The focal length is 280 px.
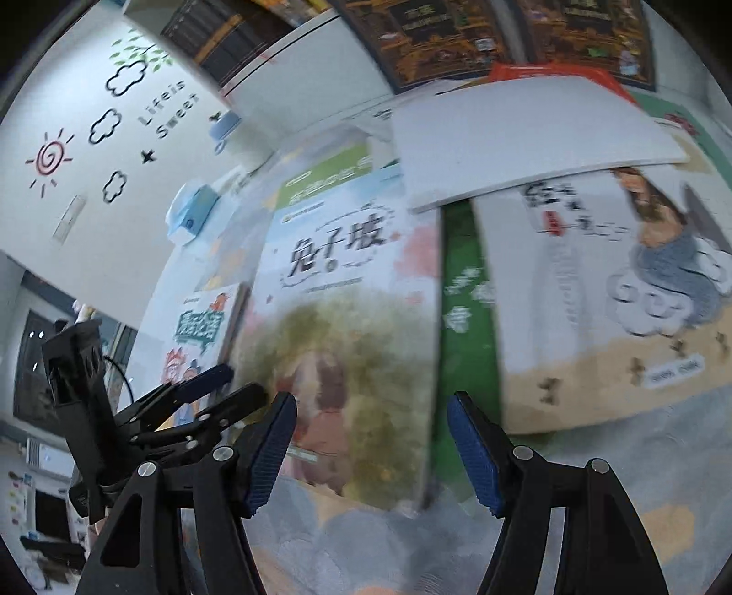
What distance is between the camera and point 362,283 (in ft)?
0.56

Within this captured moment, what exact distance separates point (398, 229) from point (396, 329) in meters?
0.07

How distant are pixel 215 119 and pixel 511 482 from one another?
63.1cm

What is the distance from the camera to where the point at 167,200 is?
3.808 feet

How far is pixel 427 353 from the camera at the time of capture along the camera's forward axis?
133 millimetres

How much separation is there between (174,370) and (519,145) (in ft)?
1.35

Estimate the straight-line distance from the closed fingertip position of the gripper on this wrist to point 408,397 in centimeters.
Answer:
1.8

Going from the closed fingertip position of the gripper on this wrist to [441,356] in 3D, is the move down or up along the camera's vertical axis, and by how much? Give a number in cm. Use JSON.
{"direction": "up", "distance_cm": 2.0}

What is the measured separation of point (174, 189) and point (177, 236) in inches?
43.69

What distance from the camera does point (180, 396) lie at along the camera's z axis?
19.7 centimetres

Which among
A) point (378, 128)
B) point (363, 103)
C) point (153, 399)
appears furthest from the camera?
point (363, 103)

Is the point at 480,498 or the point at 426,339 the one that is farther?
the point at 426,339

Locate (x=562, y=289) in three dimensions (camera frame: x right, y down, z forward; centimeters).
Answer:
(9.0, -1.6, 10.8)

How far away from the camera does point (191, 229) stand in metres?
0.49

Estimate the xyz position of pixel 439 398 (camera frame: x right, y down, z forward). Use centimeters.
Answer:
(3.3, 3.5, 12.6)

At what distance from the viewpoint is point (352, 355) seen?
156 millimetres

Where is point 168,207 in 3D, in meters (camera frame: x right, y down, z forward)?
(-1.114, -0.647, 1.173)

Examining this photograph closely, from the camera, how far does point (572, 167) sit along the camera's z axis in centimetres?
11.6

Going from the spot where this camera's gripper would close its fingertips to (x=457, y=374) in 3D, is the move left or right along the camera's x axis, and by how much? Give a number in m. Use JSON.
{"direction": "right", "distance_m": 0.041}

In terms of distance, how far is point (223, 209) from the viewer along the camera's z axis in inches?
18.80

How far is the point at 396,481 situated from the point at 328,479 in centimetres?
4.1

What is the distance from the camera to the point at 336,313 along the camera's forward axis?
0.17 meters

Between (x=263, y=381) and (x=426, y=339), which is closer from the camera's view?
(x=426, y=339)

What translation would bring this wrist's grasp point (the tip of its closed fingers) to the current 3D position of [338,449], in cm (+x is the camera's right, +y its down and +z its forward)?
(-1.7, 3.1, 1.0)

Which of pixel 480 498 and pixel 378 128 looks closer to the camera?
pixel 480 498

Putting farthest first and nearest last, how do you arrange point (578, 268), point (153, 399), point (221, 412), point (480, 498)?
point (153, 399), point (221, 412), point (578, 268), point (480, 498)
